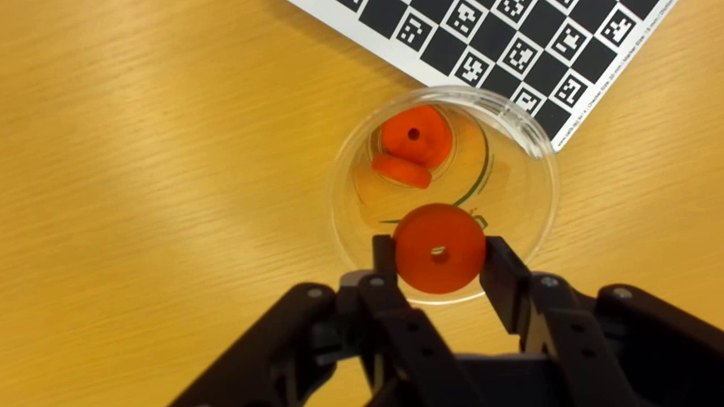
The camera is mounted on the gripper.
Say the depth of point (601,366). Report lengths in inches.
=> Approximately 3.3 in
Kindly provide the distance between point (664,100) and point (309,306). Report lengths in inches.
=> Approximately 10.6 in
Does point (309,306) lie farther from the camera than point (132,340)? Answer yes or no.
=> No
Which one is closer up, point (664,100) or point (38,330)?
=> Point (664,100)
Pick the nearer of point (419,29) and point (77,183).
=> Point (419,29)
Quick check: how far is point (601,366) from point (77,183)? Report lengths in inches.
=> Approximately 12.4 in
